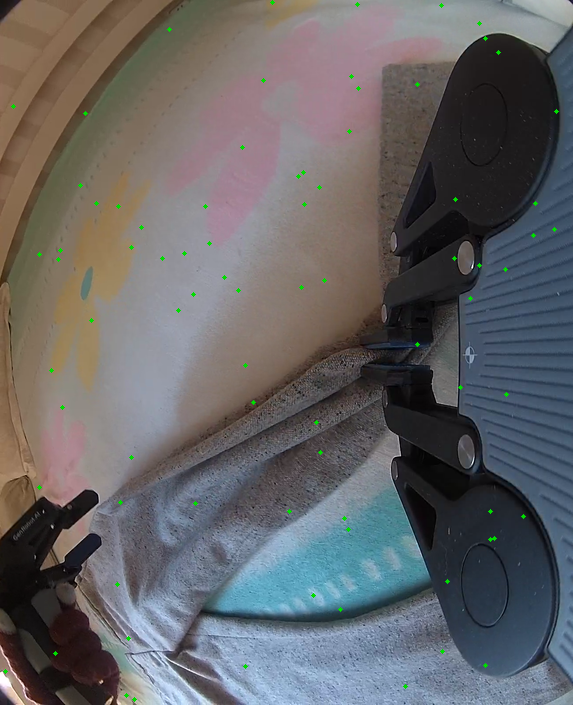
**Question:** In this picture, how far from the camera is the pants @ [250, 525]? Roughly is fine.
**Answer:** 18 cm

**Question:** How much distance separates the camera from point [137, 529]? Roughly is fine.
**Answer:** 23 cm

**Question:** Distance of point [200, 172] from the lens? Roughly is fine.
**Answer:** 28 cm

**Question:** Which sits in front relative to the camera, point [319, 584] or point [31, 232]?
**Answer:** Point [319, 584]

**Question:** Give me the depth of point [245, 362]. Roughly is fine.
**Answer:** 23 cm

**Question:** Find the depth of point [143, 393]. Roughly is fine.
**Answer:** 30 cm

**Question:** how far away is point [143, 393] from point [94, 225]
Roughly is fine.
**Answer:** 30 cm

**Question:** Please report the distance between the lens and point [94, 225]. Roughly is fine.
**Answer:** 40 cm

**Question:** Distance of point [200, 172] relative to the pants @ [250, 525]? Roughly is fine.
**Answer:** 31 cm

